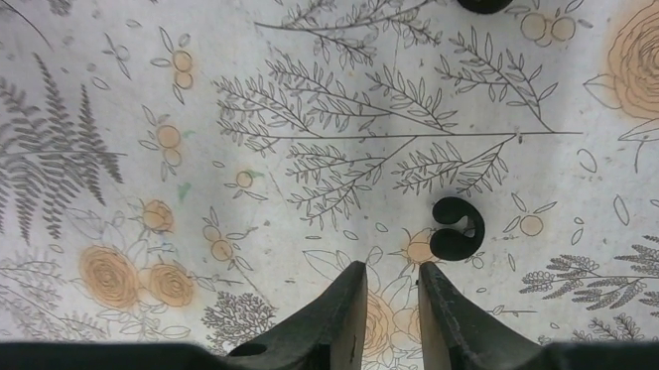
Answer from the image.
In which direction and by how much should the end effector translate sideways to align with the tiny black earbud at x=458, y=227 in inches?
Lining my fingers up with the tiny black earbud at x=458, y=227 takes a sideways move of 1.1 in right.

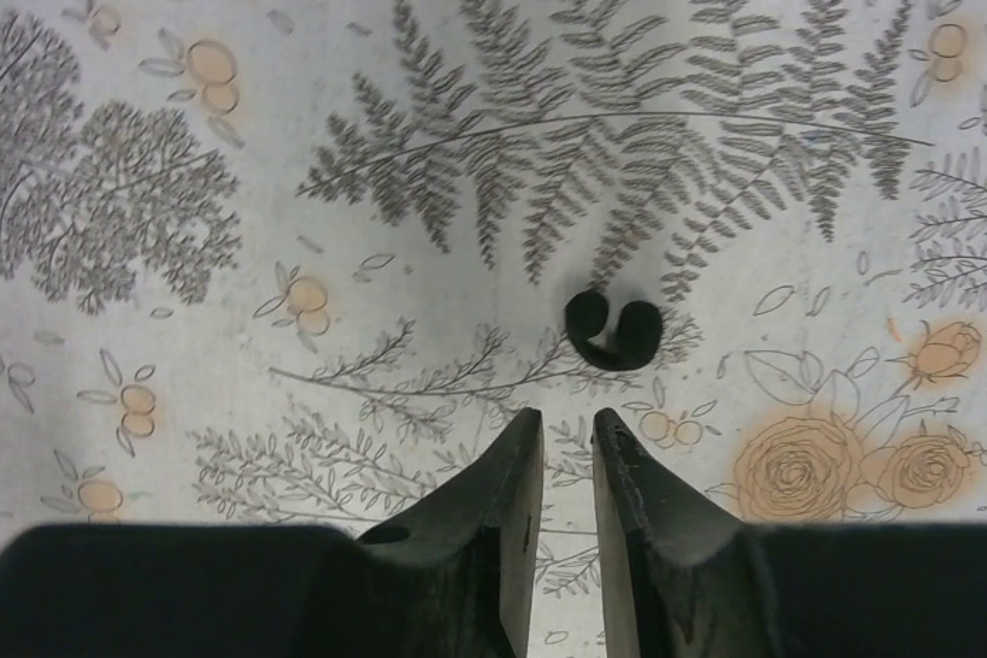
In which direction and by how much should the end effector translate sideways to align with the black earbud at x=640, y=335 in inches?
Lining my fingers up with the black earbud at x=640, y=335 takes a sideways move of 0.8 in right.

